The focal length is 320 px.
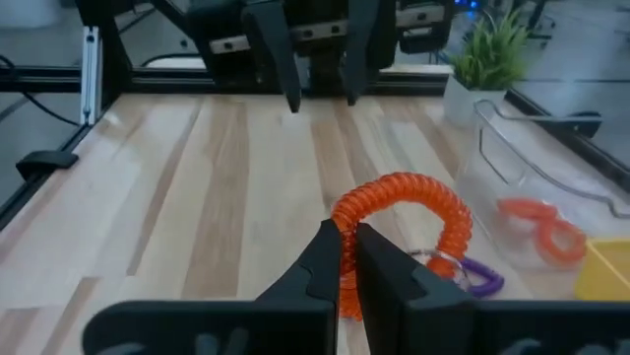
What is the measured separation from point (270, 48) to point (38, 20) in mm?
3886

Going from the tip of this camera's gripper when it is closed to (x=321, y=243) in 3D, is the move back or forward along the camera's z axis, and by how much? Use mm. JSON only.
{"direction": "back", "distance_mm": 21}

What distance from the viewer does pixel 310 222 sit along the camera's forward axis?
0.335 metres

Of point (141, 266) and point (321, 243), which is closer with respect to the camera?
point (321, 243)

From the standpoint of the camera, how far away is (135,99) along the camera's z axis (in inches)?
20.75

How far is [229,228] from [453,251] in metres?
0.249

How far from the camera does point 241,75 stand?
26.0cm

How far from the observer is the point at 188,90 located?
55.6 centimetres

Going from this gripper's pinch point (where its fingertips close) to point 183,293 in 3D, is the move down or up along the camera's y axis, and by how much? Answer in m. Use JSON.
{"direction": "down", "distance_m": 0.075}

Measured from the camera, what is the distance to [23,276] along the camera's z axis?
26.6 cm

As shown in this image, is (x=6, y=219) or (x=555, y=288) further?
(x=6, y=219)

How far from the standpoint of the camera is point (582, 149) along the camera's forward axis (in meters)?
0.468

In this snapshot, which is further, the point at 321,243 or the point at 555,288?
the point at 555,288

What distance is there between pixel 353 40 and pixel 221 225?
0.217 m

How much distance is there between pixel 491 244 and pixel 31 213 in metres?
0.468

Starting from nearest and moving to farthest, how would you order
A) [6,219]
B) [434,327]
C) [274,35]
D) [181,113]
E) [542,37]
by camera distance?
[434,327] → [274,35] → [6,219] → [181,113] → [542,37]

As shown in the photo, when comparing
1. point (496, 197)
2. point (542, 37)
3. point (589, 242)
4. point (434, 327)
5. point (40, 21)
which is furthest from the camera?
point (542, 37)

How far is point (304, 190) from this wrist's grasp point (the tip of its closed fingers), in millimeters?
266

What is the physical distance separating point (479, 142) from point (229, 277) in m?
0.280

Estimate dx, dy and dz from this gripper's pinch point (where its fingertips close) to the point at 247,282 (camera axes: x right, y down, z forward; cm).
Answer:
(-7.0, 7.0, 16.6)

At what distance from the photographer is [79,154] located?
40.1cm

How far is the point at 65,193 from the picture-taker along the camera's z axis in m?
0.345

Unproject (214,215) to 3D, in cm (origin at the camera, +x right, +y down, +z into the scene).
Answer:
(-10.7, 3.8, 33.4)

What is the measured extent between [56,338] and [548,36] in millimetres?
5206

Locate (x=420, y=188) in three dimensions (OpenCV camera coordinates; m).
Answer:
(0.037, 0.003, 0.112)

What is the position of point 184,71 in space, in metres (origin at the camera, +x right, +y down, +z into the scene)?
(-0.242, -0.198, 0.585)

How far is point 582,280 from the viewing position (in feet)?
0.892
